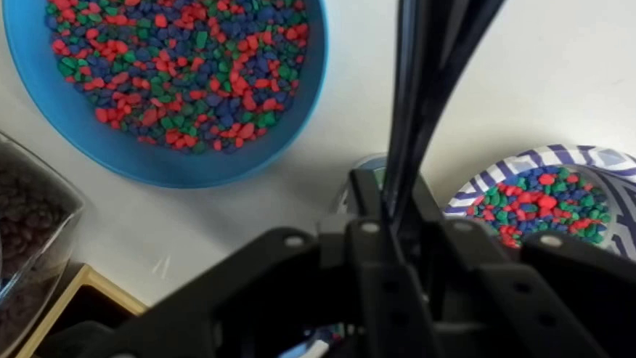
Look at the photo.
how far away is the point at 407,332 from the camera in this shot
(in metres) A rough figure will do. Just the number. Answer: 0.09
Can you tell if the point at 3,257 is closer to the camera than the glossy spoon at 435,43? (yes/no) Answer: no
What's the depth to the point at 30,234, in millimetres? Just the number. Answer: 308
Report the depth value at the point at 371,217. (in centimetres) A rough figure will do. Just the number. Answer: 14
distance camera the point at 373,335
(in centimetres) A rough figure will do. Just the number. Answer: 9
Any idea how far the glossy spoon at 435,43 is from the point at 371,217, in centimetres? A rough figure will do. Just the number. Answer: 5
